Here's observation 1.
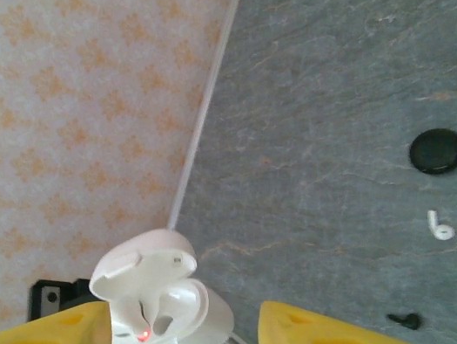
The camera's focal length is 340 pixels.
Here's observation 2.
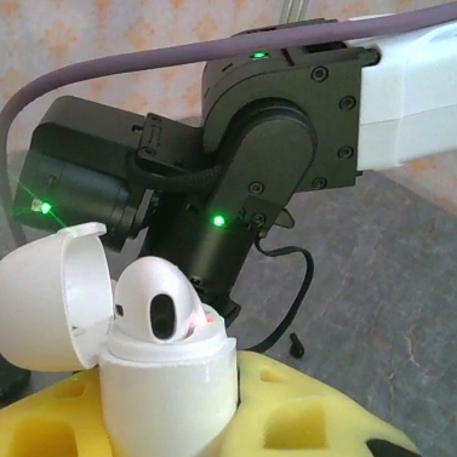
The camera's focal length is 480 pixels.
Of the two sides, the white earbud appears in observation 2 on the left.
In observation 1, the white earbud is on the right.
